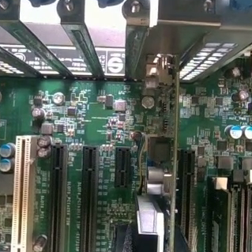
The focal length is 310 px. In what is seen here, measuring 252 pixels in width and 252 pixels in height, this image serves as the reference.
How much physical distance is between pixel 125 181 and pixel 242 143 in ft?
0.264

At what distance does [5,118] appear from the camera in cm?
20.3

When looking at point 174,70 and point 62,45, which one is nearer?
point 62,45

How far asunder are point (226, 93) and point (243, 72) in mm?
17

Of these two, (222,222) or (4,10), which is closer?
(4,10)

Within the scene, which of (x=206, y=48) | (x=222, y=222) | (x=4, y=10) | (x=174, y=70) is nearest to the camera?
(x=4, y=10)

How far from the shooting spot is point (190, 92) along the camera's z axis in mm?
205

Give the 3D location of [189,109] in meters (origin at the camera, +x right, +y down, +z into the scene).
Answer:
(0.042, -0.011, 0.205)

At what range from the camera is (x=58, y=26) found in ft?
0.343

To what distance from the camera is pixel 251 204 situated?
0.200 metres

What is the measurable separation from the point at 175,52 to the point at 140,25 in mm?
36

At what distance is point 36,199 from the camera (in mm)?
203

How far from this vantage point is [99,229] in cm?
20.4

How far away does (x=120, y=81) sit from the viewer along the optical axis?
0.675ft

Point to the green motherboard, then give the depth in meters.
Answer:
(101, 106), 0.204 meters

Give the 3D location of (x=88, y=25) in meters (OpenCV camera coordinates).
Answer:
(-0.012, -0.033, 0.100)

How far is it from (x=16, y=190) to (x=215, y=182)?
0.121m

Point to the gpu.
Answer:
(175, 121)

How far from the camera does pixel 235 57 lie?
0.132 metres
